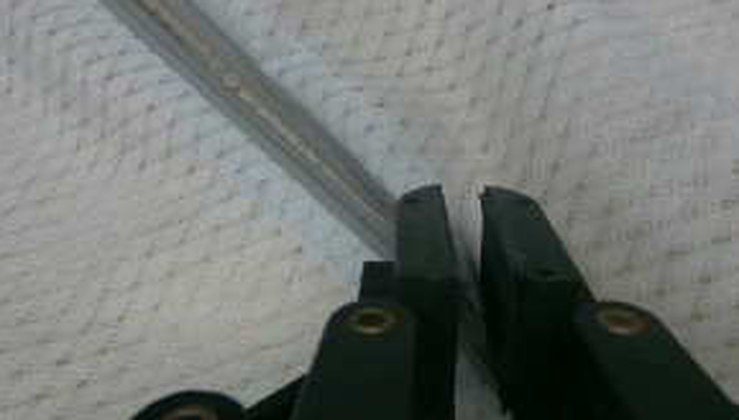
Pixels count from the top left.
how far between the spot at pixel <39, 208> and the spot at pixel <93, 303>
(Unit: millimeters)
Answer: roughly 28 mm
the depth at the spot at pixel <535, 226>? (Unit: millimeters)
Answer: I'd estimate 84 mm.
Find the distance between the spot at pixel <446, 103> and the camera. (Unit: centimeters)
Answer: The spot at pixel <446, 103> sits about 12.2 cm away.
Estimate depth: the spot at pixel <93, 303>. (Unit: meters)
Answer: It's about 0.100 m away.
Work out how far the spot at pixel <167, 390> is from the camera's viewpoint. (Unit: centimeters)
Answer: The depth is 9.1 cm.
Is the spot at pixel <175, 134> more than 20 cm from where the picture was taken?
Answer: No.
